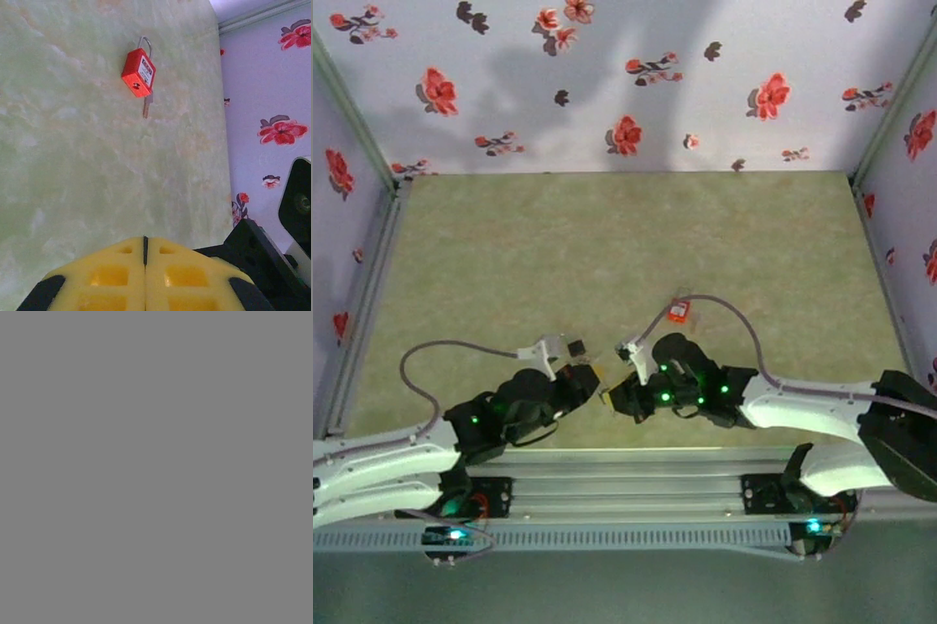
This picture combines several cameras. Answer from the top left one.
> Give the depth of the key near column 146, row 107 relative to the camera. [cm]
~34.3 cm
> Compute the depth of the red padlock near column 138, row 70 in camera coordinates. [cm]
~29.7 cm
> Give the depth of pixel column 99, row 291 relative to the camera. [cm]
~5.7 cm
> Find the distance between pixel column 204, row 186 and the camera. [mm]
~508 mm
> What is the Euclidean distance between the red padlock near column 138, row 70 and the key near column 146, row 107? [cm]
~5.8 cm
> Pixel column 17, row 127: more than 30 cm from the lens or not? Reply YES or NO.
NO
